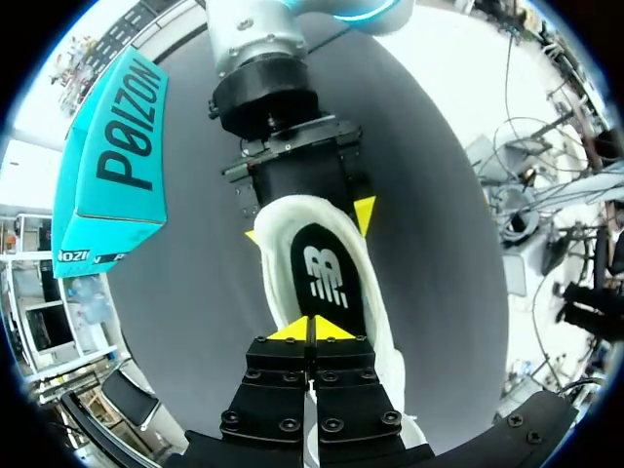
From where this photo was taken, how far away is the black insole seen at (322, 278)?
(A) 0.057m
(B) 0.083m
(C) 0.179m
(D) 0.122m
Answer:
C
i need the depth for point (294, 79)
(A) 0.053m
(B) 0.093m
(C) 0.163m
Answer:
B
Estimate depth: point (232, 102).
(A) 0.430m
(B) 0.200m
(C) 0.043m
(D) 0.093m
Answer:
D
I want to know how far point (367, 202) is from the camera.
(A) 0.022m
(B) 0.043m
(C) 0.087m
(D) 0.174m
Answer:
D
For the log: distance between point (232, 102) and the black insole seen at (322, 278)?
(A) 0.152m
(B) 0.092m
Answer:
A
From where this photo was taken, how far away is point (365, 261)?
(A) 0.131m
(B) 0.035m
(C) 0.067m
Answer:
A
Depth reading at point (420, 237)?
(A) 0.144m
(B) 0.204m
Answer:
B
